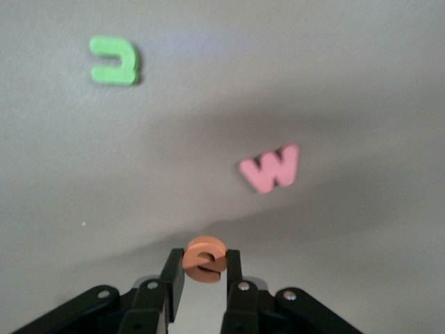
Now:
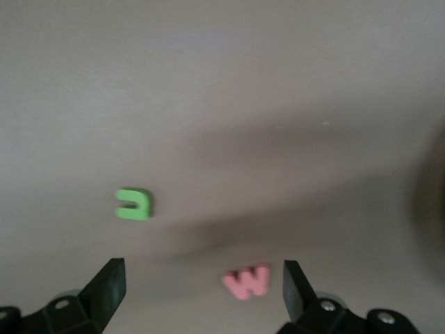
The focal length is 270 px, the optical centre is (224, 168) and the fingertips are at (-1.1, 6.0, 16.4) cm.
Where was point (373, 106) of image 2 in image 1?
out of view
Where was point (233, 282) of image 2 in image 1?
[255, 170]
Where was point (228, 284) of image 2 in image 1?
[248, 172]
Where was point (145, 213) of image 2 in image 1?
[131, 71]
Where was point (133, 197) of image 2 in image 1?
[114, 47]
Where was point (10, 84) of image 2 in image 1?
out of view
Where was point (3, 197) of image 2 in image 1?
out of view
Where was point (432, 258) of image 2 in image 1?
out of view
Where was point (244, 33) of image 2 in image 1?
out of view
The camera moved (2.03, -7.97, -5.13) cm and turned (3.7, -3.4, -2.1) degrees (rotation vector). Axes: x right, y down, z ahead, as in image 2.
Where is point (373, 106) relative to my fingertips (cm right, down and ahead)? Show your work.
Same point in image 1: out of view, so can't triangulate
Depth ≈ 19.1 cm
Right of the camera ≈ 10.7 cm
Down from the camera ≈ -4.4 cm
From the fingertips = (right, down, depth) − fingertips = (10.7, -4.4, 19.1) − (-1.1, 6.0, 16.4) = (11.8, -10.4, 2.7) cm
Between the fingers? no
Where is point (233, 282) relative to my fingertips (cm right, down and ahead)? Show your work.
Same point in image 1: (255, 170)
Lens distortion: small
With the camera's turn undone = (255, 170) rotated by (-3.7, 3.4, 2.1) degrees = (271, 189)
Shift in y = 189 − 282 = -93 px
Pixels from centre = 189 − 168 = 21 px
Depth = (focal length × move down − pixels from centre × move ahead) / shift = (270 × (-7.97) − 21 × (-5.13)) / (-93) = (-2151.9 − (-107.73)) / (-93) = -2044.17 / (-93) = 22.0 cm
Right of the camera ≈ 0.8 cm
Down from the camera ≈ 9.4 cm
From the fingertips = (right, down, depth) − fingertips = (0.8, 9.4, 22.0) − (-1.1, 6.0, 16.4) = (1.9, 3.4, 5.6) cm
Between the fingers? no
